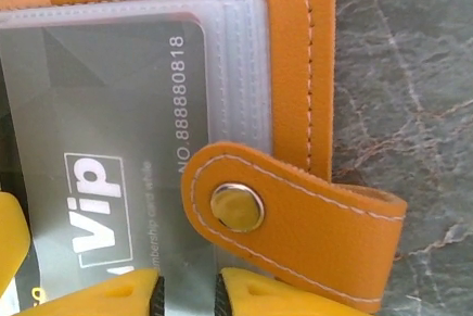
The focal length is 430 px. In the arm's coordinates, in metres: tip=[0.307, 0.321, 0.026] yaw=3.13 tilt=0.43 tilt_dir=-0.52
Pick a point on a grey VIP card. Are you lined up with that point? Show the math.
Grey VIP card: pixel (109, 95)
Where the gripper would land: (190, 286)
Gap right in the image ≈ -0.016 m
Gap up in the image ≈ 0.043 m
Image right, in the arm's axes = (cos(yaw), sin(yaw)) = (cos(3.13), sin(3.13)) = (-1.000, 0.012)
Image up, in the arm's axes = (-sin(yaw), cos(yaw)) = (-0.012, -1.000)
Move = gap right × image right + gap up × image up = -0.016 × (-1.000, 0.012) + 0.043 × (-0.012, -1.000) = (0.015, -0.043) m
Goal = tip + move = (0.307, 0.321) + (0.015, -0.043) = (0.322, 0.278) m
Distance to move = √(0.015² + (-0.043)²) = 0.046 m
Lined up (within 0.02 m)? 0.046 ≥ 0.02, so no
